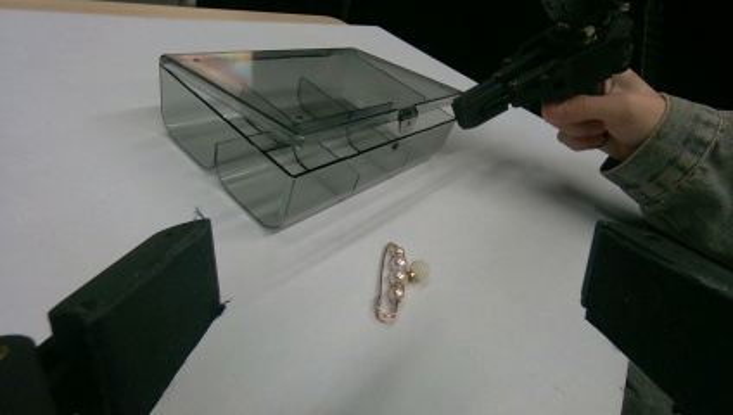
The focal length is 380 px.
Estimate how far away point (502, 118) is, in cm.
49.5
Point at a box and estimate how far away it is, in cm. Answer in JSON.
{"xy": [289, 101], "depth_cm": 32.4}
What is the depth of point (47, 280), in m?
0.153
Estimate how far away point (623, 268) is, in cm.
7.7
